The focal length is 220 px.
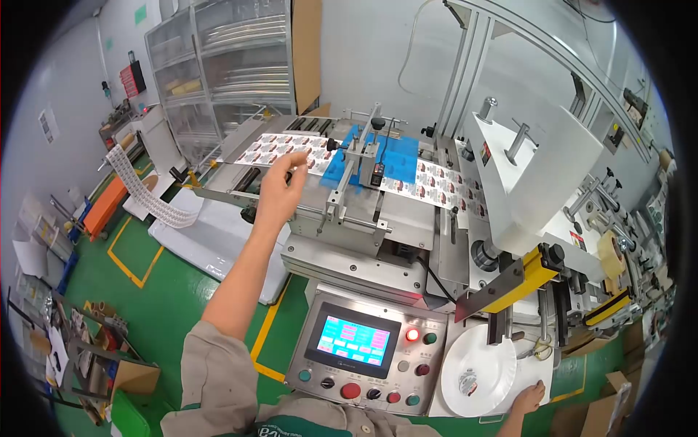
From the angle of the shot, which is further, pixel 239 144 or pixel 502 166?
pixel 239 144

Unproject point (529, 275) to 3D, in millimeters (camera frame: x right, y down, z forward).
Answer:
(255, 66, 217)

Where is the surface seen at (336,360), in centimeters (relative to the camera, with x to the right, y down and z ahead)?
(-1.0, 30.7, 45.0)

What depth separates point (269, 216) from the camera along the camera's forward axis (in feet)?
0.987

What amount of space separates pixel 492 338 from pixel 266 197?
0.514 metres

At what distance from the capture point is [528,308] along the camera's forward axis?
42.6 centimetres

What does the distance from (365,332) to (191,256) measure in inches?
62.28

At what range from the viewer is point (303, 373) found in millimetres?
428

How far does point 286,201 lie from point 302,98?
1190 mm

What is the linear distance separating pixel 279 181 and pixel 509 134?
28.81 inches

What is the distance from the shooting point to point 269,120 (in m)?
0.794

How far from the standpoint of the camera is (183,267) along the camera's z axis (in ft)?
4.776

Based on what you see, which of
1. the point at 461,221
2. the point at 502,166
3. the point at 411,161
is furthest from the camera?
the point at 411,161

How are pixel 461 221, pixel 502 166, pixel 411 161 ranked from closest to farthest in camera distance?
1. pixel 502 166
2. pixel 461 221
3. pixel 411 161

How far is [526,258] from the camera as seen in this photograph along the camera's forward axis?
22.6 centimetres

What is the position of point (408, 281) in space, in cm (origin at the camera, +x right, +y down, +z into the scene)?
(15.3, 12.5, 48.3)

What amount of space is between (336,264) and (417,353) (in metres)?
0.302

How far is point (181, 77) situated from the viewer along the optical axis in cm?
121.7

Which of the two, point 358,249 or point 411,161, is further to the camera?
point 411,161

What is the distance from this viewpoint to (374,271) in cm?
49.3

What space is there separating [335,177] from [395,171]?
16.1cm

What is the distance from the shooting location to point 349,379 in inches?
16.86
